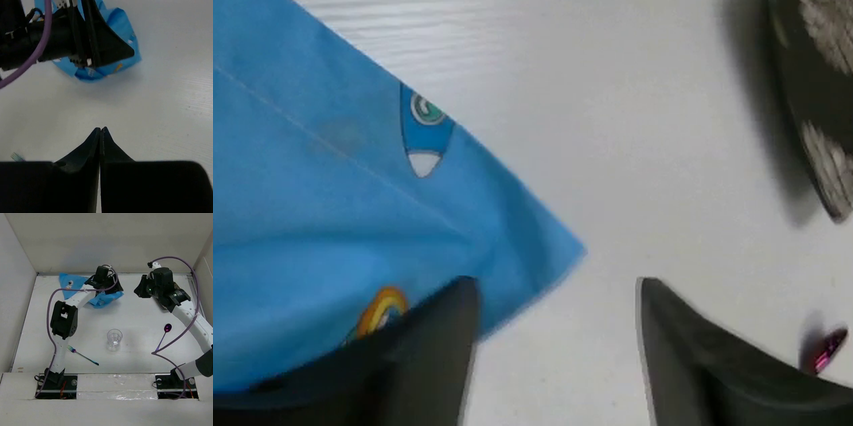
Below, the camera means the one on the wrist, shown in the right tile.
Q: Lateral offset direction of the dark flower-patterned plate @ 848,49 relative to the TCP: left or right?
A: right
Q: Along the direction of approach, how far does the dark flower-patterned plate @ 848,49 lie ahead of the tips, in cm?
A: 27.6 cm
